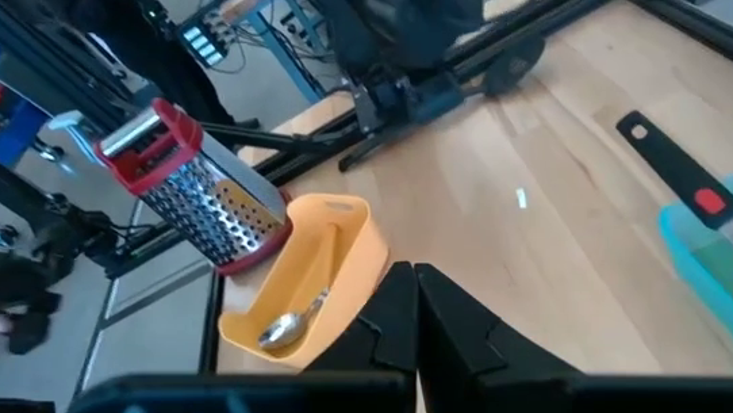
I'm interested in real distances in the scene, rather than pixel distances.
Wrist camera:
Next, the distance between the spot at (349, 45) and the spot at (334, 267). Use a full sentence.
The estimated distance from the spot at (334, 267) to the spot at (349, 45) is 30.5 centimeters.
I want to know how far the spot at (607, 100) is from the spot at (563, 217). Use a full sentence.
A string stretched from the spot at (607, 100) to the spot at (563, 217) would measure 17.4 centimeters.
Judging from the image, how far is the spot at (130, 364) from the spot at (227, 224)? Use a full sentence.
Taking depth into account, the spot at (130, 364) and the spot at (227, 224) are 183.5 centimeters apart.
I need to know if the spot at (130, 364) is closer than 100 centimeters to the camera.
no
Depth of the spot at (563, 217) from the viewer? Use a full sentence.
The spot at (563, 217) lies at roughly 45.8 centimeters from the camera.
